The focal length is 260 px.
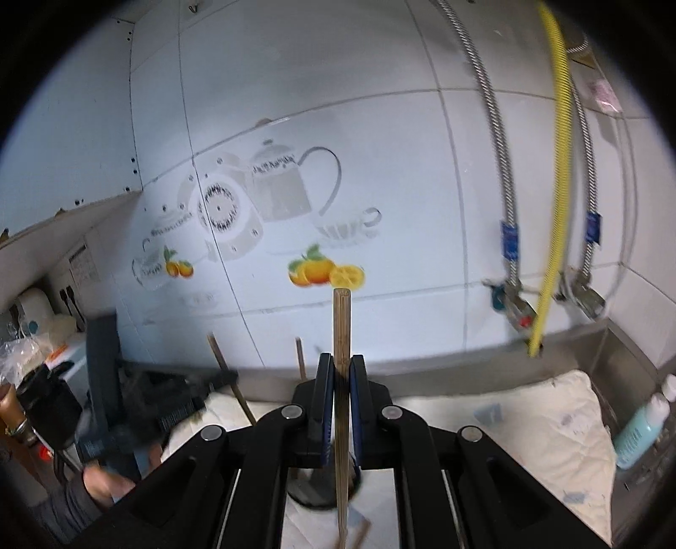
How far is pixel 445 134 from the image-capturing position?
0.24 meters

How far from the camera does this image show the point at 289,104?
0.25 m

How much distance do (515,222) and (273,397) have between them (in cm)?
44.8

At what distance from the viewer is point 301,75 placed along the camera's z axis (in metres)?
0.23

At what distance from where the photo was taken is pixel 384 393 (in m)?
0.09

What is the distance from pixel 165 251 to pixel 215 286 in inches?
4.44

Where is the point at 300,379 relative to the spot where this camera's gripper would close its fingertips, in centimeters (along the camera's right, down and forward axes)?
(-6.3, 10.1, 26.2)

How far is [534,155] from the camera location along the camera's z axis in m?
0.22

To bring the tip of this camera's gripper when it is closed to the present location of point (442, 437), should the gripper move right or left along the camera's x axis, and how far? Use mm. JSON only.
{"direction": "right", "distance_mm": 31}

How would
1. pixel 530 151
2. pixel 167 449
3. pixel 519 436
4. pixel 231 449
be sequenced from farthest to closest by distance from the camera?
pixel 167 449, pixel 519 436, pixel 530 151, pixel 231 449

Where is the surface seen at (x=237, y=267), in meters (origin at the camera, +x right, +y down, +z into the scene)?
(-0.146, -0.034, 0.353)

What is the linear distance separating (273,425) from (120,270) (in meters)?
0.55

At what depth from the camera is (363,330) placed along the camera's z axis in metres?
0.37

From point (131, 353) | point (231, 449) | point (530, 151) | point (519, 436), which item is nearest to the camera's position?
point (231, 449)

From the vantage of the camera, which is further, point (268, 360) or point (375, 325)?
point (268, 360)

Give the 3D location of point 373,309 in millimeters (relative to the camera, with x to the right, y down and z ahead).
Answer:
(47, 24, 351)

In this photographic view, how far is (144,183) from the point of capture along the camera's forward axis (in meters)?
0.31

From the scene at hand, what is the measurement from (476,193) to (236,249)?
0.32 m

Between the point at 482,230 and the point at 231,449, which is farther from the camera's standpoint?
the point at 482,230

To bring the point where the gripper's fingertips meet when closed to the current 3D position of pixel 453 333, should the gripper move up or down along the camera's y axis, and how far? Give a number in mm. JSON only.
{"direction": "down", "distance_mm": 24}

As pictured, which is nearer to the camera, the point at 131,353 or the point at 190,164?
the point at 190,164

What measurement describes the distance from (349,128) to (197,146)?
210mm

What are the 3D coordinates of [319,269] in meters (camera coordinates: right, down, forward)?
(-0.025, -0.029, 0.336)

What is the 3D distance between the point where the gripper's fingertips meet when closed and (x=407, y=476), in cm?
8.0

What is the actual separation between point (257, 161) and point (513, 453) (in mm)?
538

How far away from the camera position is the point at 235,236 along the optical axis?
1.088ft

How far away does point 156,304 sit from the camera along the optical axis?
1.358ft
